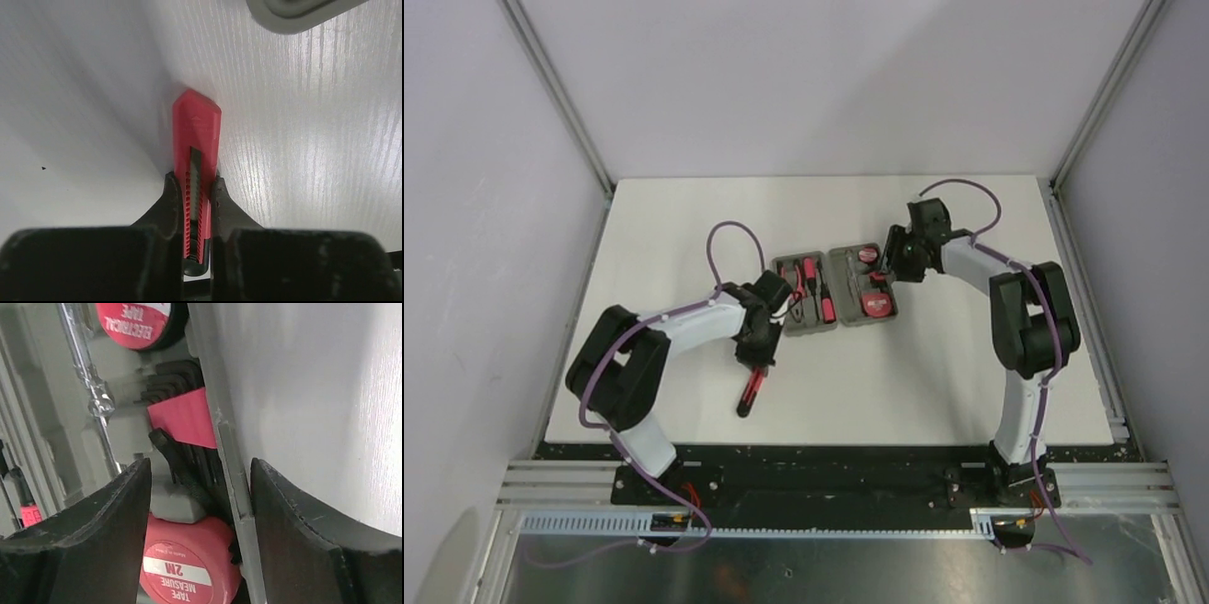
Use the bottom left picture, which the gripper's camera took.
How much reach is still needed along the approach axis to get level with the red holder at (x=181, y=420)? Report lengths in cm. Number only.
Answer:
2.6
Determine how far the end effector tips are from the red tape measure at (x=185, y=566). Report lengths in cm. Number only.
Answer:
6.2
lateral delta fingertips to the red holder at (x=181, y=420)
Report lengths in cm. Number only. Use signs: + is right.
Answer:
-0.7
